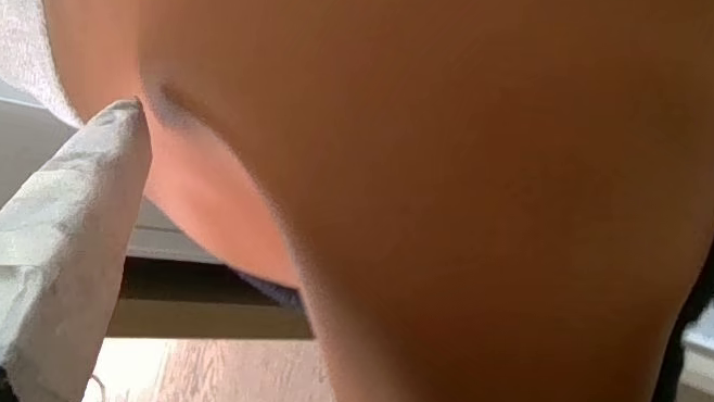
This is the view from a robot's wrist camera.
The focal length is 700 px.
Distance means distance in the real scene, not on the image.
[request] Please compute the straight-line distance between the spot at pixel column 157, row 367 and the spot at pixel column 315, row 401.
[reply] It comes to 56 centimetres.
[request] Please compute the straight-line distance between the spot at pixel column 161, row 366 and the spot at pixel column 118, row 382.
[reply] It comes to 22 centimetres.
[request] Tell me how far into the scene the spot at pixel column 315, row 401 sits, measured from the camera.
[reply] It's roughly 109 centimetres from the lens.
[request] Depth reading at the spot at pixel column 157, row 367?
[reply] The camera is 152 centimetres from the spot at pixel column 157, row 367.
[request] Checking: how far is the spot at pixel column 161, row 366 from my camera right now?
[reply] Estimated at 151 centimetres.
